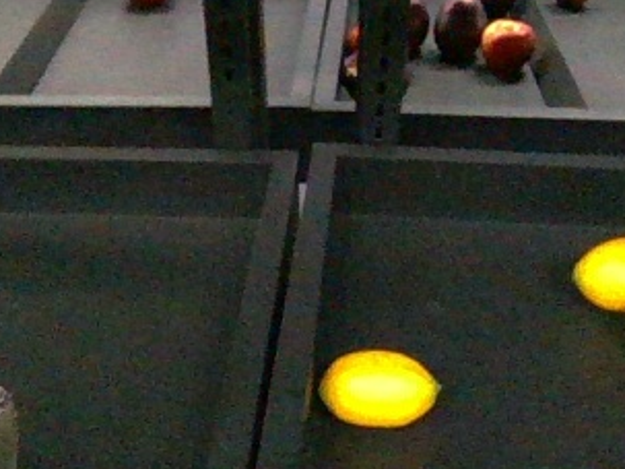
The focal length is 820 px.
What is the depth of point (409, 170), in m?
0.846
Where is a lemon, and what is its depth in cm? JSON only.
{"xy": [378, 389], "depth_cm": 61.0}
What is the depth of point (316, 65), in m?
1.086
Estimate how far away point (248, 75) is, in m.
0.852
